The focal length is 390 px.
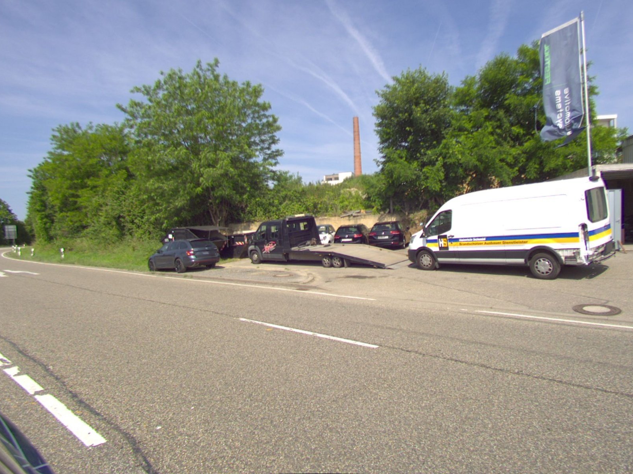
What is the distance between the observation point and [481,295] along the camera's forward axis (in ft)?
29.9

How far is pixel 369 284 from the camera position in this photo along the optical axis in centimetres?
1164

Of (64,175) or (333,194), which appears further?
(64,175)

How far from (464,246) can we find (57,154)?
38276 mm

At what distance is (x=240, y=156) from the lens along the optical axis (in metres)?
27.4

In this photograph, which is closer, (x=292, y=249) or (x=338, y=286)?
(x=338, y=286)

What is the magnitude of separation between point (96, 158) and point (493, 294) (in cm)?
3825

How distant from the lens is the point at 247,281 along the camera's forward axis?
44.9ft

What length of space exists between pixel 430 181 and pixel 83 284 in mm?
17349

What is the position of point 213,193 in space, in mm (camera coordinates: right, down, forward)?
(-6146, -2534, 23742)

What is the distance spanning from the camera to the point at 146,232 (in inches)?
1107

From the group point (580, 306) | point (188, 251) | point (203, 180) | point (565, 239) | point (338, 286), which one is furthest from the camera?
point (203, 180)

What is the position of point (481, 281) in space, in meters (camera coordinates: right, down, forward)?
(4.47, 1.16, 10.62)

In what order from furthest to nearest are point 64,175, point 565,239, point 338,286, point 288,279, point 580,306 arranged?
point 64,175 → point 288,279 → point 338,286 → point 565,239 → point 580,306

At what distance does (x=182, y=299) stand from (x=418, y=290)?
20.1 feet

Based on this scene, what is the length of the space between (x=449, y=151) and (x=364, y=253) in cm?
972

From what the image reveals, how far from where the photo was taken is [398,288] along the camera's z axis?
1080 cm

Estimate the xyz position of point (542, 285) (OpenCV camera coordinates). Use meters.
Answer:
(5.48, 1.15, 9.49)

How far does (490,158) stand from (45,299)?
20616mm

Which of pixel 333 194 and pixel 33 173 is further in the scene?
pixel 33 173

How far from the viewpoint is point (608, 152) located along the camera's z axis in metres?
19.2

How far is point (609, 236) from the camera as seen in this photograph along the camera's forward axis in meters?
9.93

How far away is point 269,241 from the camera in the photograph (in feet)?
61.6
